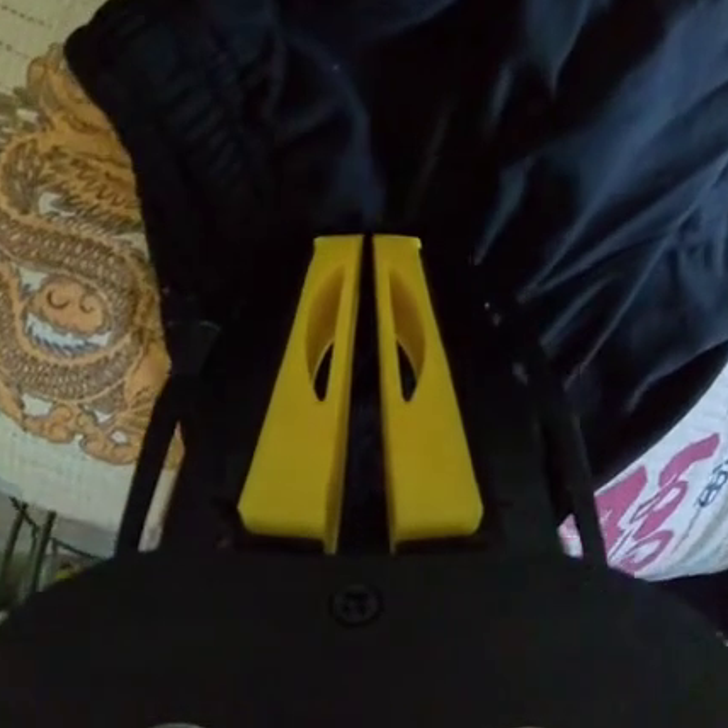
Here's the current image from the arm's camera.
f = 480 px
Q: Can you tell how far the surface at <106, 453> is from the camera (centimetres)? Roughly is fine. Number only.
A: 17
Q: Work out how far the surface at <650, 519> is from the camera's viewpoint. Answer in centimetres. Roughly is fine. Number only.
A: 32
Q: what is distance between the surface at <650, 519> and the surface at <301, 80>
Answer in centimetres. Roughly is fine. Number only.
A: 37
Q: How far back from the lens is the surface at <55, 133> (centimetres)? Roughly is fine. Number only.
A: 12
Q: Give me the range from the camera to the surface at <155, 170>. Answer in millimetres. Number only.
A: 127
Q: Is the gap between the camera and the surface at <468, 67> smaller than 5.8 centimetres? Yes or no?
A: no
